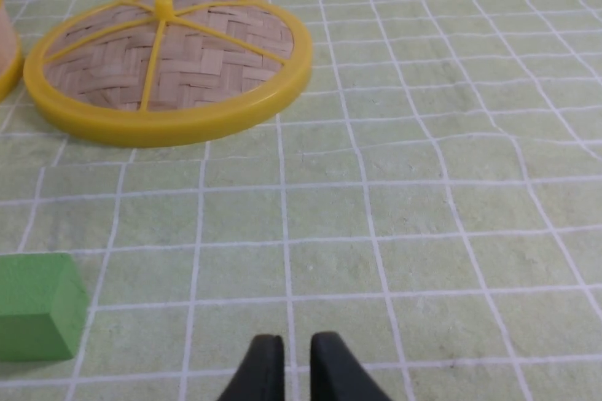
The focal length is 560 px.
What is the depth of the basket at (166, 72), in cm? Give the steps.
Actual size: about 21.4 cm
Opposite edges: (24, 73), (309, 73)
Size in the image = 309 - 24 = 285 px
Distance from the camera = focal length * actual size / size in the image = 560 * 21.4 / 285 = 42.0 cm
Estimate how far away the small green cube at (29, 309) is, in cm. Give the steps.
Actual size: about 4.7 cm
Opposite edges: (27, 254), (31, 360)
Size in the image = sqrt((31 - 27)^2 + (360 - 254)^2) = 106 px
Distance from the camera = focal length * actual size / size in the image = 560 * 4.7 / 106 = 24.8 cm
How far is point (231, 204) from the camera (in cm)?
32.3
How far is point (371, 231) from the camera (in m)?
0.306
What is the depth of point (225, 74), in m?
0.394
